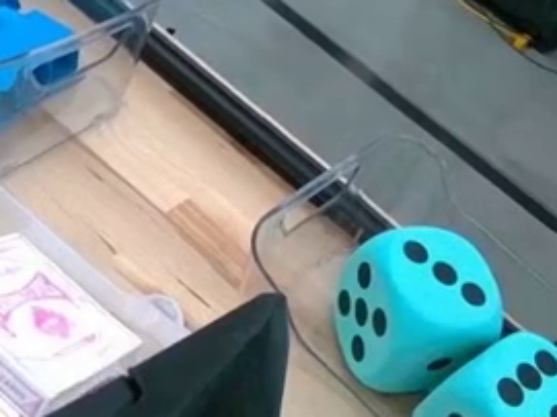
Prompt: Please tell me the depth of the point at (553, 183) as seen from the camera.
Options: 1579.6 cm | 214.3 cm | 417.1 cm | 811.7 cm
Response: 214.3 cm

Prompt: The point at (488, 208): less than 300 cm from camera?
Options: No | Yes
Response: Yes

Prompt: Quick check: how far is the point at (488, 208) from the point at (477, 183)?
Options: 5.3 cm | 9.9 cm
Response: 9.9 cm

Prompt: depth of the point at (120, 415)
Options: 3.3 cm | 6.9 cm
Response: 6.9 cm

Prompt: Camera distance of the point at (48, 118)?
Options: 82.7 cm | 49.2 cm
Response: 49.2 cm

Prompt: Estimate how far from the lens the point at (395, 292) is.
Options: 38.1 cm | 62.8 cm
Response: 38.1 cm

